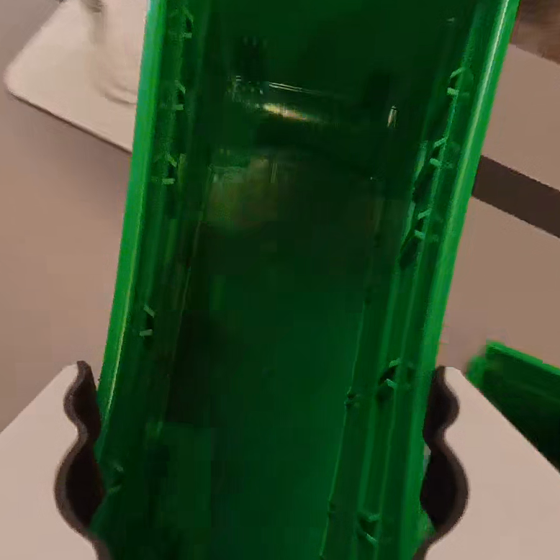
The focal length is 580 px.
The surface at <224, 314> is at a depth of 24 centimeters.
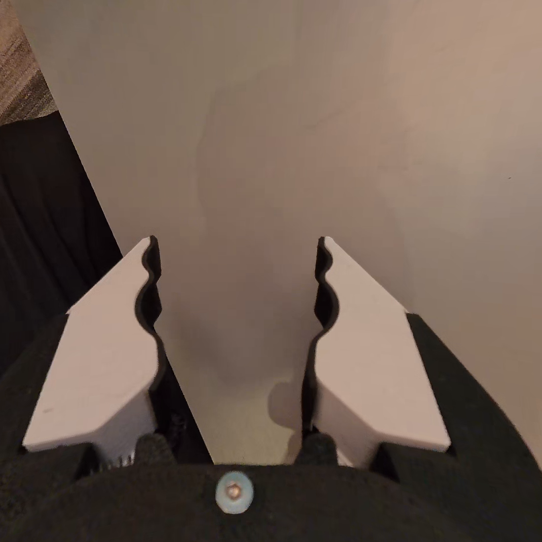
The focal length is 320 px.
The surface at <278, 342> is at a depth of 17 centimeters.
